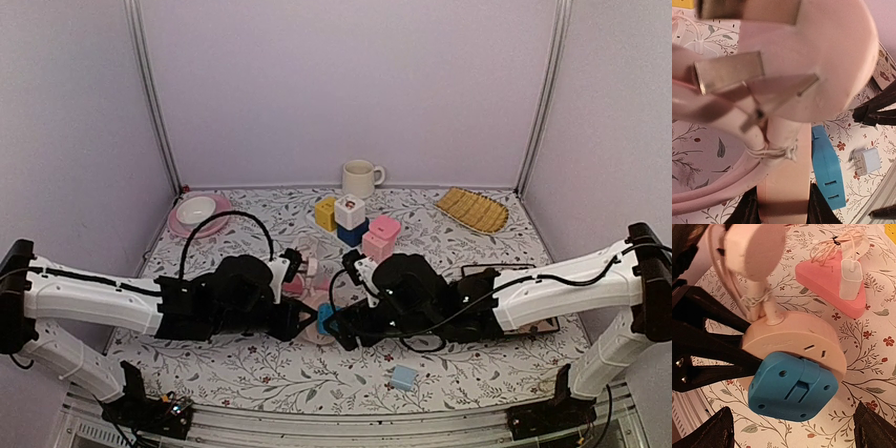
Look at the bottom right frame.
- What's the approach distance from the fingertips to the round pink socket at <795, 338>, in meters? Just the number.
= 0.035
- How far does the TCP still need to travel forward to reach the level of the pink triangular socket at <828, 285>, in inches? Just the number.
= 7.0
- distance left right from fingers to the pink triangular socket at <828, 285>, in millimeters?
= right by 55
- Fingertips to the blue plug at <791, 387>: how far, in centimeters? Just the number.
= 2.3
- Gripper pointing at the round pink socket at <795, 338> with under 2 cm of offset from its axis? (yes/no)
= No
